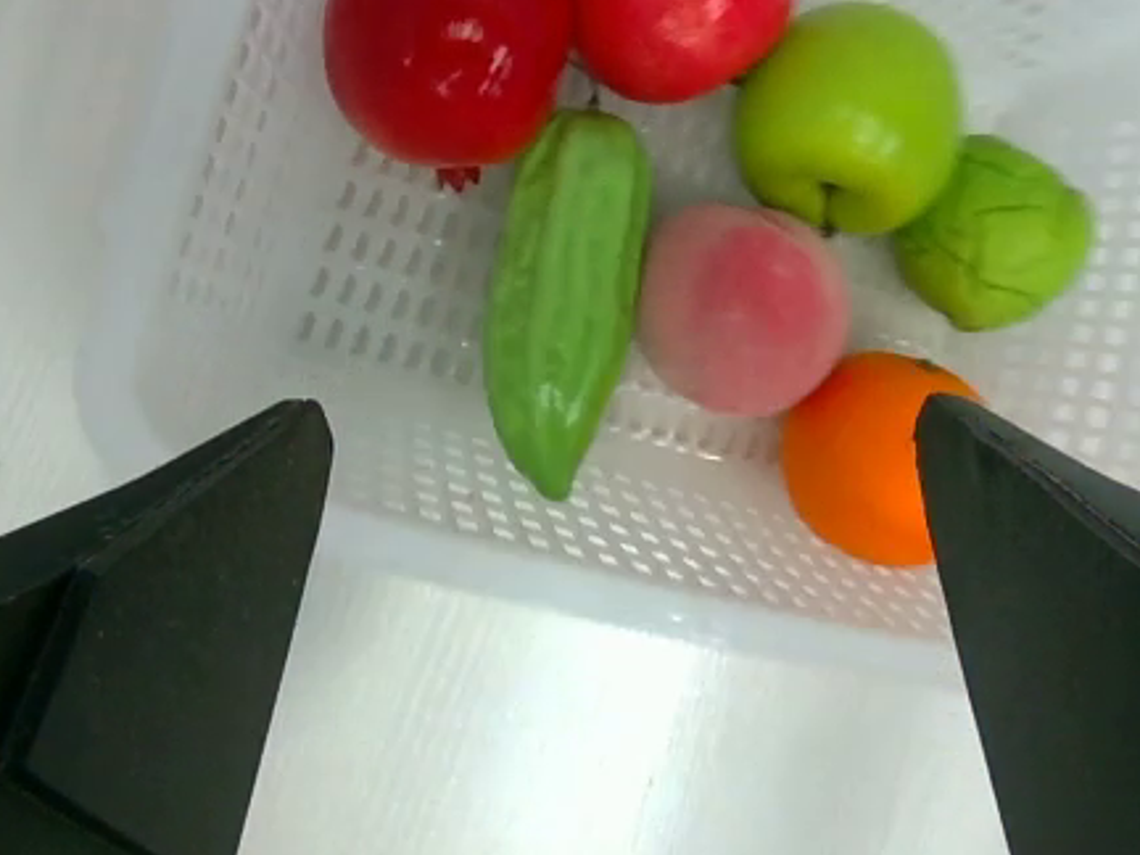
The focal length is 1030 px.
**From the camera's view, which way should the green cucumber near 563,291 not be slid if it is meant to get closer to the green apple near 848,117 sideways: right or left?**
Left

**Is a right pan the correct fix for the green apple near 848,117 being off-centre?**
Yes

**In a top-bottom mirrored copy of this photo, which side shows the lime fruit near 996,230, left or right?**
Right

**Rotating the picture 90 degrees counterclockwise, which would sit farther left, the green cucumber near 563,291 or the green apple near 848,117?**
The green apple

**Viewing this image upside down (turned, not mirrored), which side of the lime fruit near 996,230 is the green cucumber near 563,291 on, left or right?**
Right

